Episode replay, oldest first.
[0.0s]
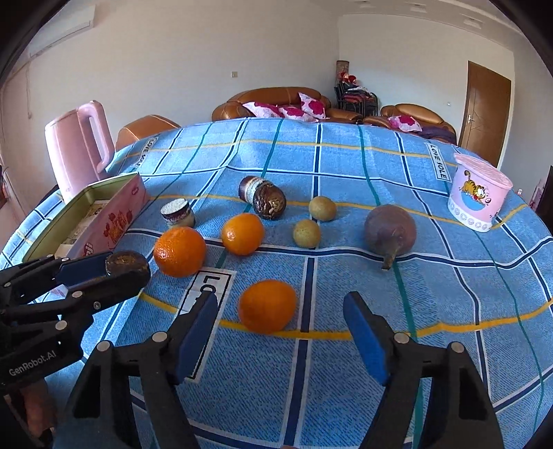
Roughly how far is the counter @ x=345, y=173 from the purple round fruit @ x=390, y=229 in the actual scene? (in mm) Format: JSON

{"result_mm": 174}

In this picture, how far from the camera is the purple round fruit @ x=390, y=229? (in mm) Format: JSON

{"result_mm": 153}

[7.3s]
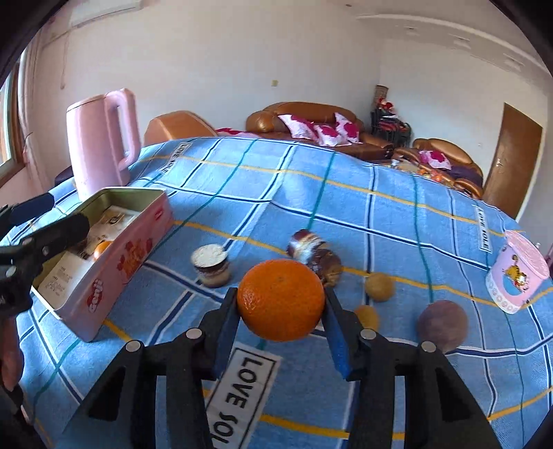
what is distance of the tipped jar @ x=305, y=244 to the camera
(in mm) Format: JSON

{"result_mm": 198}

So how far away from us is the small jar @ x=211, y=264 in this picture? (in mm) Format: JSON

{"result_mm": 169}

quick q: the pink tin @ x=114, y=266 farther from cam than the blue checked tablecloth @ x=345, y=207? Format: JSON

{"result": false}

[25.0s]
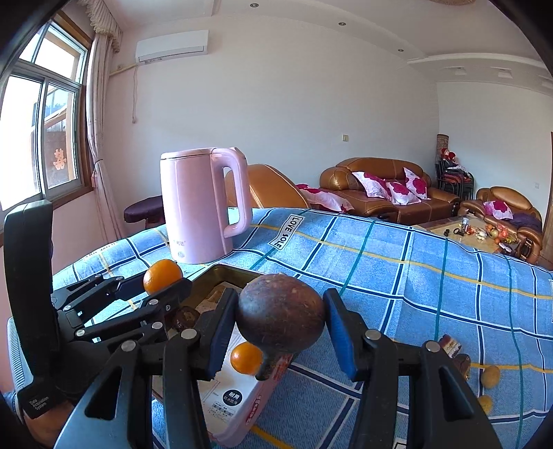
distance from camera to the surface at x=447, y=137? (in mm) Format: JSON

{"result_mm": 2814}

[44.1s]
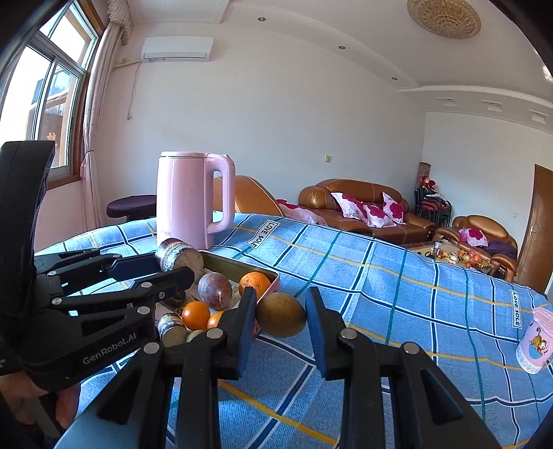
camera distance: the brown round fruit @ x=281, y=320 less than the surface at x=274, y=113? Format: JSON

{"result": true}

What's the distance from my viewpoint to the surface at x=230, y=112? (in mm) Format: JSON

{"result_mm": 2007}

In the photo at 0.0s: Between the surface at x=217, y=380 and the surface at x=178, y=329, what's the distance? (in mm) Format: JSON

{"result_mm": 58}

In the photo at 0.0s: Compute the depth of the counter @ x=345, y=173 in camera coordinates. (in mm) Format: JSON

{"result_mm": 300}

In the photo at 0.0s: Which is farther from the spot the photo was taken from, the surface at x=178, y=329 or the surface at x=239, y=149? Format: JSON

{"result": "surface at x=239, y=149"}

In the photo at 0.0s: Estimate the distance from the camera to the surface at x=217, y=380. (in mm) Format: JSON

{"result_mm": 104}

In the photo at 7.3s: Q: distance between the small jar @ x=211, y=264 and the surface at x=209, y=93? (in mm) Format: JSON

{"result_mm": 2408}

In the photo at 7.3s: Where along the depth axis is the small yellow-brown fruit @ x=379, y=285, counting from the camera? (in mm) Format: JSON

{"result_mm": 173}

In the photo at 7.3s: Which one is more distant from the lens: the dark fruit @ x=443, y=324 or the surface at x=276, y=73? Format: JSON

{"result": "surface at x=276, y=73"}

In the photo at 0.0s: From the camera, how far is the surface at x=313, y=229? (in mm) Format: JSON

{"result_mm": 182}

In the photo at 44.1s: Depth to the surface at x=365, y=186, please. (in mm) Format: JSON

{"result_mm": 2789}

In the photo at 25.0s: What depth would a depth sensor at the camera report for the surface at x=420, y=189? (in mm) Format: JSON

{"result_mm": 2375}

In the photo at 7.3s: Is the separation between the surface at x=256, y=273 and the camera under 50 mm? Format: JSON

{"result": false}

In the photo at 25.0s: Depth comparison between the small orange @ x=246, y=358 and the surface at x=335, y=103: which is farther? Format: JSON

{"result": "surface at x=335, y=103"}

